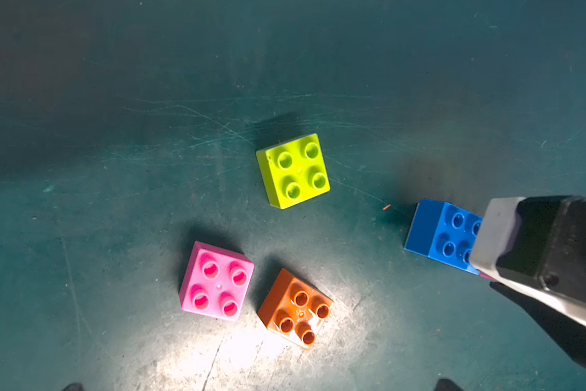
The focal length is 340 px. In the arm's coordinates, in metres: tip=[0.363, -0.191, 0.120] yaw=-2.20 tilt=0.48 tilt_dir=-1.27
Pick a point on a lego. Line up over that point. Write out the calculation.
Lego: at (220, 270)
Spot straight below the gripper: (212, 268)
Gap right in the image ≈ 0.004 m
Gap up in the image ≈ -0.002 m
Image right, in the arm's axes = (cos(yaw), sin(yaw)) = (cos(-2.20), sin(-2.20)) = (-0.589, -0.808)
Image up, in the arm's axes = (-sin(yaw), cos(yaw)) = (0.808, -0.589)
Move = gap right × image right + gap up × image up = 0.004 × (-0.589, -0.808) + (-0.002) × (0.808, -0.589) = (-0.004, -0.002) m
New position = tip + move = (0.363, -0.191) + (-0.004, -0.002) = (0.359, -0.193) m
Distance to move = √((-0.004)² + (-0.002)²) = 0.004 m
Lined up before moving (within 0.02 m)? 0.004 < 0.02, so yes
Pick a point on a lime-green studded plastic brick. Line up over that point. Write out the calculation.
Lime-green studded plastic brick: at (290, 164)
Spot straight below the gripper: (212, 268)
Gap right in the image ≈ 0.042 m
Gap up in the image ≈ 0.049 m
Image right, in the arm's axes = (cos(yaw), sin(yaw)) = (cos(-2.20), sin(-2.20)) = (-0.589, -0.808)
Image up, in the arm's axes = (-sin(yaw), cos(yaw)) = (0.808, -0.589)
Move = gap right × image right + gap up × image up = 0.042 × (-0.589, -0.808) + 0.049 × (0.808, -0.589) = (0.015, -0.063) m
New position = tip + move = (0.363, -0.191) + (0.015, -0.063) = (0.378, -0.254) m
Distance to move = √(0.015² + (-0.063)²) = 0.065 m
Lined up before moving (within 0.02 m)? 0.065 ≥ 0.02, so no
